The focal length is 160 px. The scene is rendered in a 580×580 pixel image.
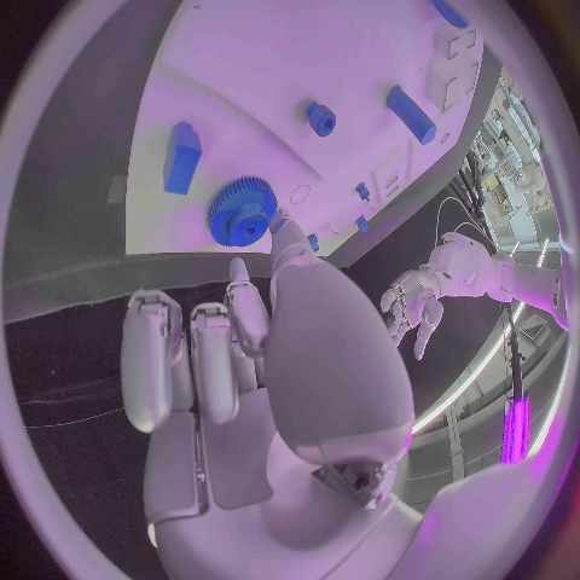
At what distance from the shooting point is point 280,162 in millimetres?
110

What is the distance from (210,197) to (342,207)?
7.31 inches

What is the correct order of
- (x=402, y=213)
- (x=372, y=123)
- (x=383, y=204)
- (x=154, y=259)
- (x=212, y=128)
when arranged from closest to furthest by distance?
1. (x=212, y=128)
2. (x=372, y=123)
3. (x=154, y=259)
4. (x=383, y=204)
5. (x=402, y=213)

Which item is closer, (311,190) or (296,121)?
(296,121)

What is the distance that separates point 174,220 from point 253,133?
0.250ft

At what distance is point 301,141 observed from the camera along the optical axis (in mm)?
88

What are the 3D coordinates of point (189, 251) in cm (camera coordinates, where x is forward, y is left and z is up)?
(14.0, 9.3, 2.9)

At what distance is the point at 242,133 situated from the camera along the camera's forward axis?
7.8 cm

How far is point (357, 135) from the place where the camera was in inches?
3.86

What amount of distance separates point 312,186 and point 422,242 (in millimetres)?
730

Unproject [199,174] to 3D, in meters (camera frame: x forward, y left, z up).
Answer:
(0.086, 0.054, 0.059)

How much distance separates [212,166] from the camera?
8.6 centimetres

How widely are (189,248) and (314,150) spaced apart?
12.7 cm

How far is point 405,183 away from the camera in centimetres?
23.4

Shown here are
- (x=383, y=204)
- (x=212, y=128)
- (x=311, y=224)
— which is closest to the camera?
(x=212, y=128)

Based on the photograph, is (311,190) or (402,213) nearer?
(311,190)

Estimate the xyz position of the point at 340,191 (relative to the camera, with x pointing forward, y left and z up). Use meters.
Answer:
(0.182, -0.069, 0.098)

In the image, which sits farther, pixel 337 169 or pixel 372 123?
pixel 337 169

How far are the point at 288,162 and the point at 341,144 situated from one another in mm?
43

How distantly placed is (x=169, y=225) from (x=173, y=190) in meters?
0.055

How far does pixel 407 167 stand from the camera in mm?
189

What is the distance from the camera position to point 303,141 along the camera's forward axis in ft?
0.291

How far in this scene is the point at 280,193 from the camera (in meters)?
0.141
